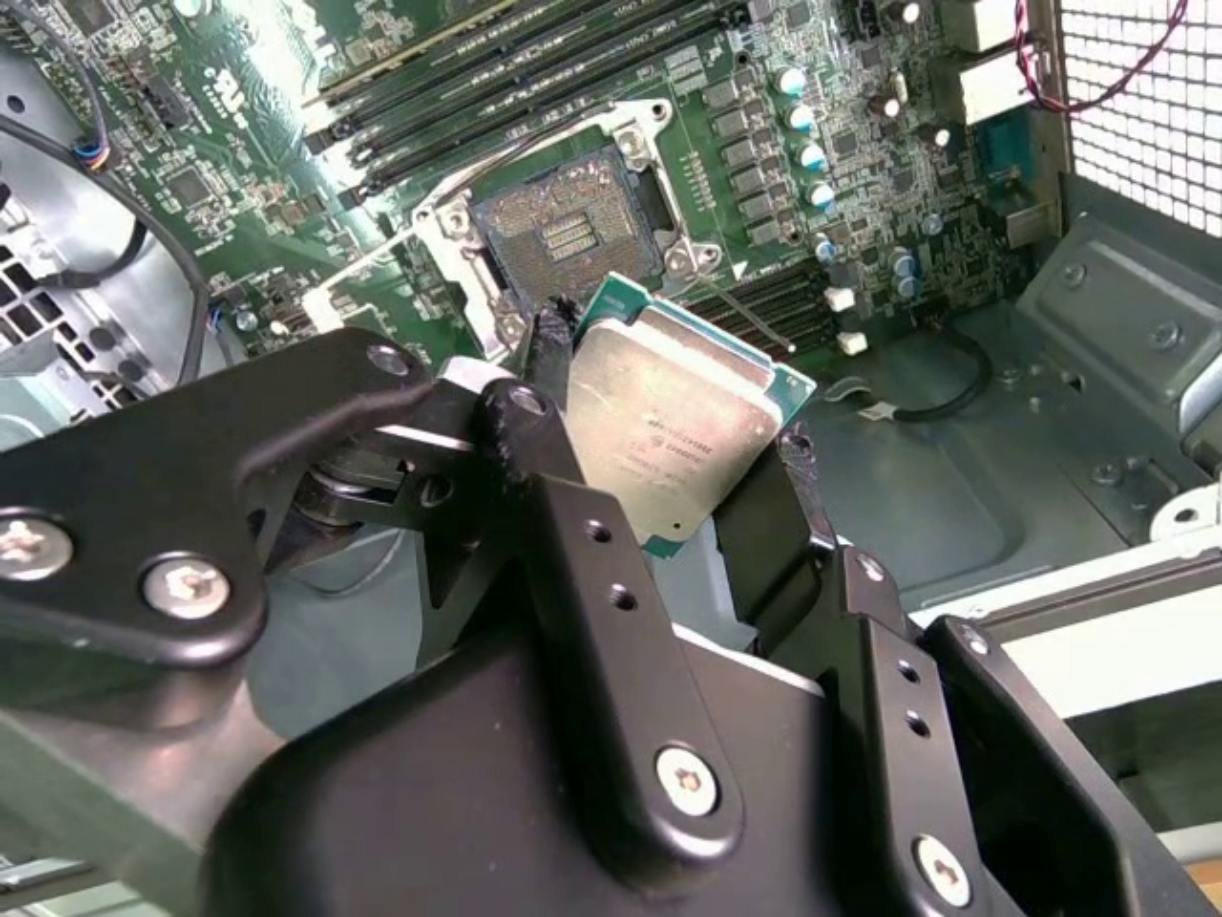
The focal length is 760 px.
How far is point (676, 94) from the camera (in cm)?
25.9
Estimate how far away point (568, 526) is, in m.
0.09
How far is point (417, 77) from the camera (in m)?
0.26
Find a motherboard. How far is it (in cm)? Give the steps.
Pixel: (413, 170)
Endpoints: (125, 182), (997, 182)
Size in pixels = 997 − 125 = 872 px
True size ≈ 32.2 cm
Distance from the camera = focal length × true size ÷ size in pixels = 760 × 32.2 ÷ 872 = 28.1 cm
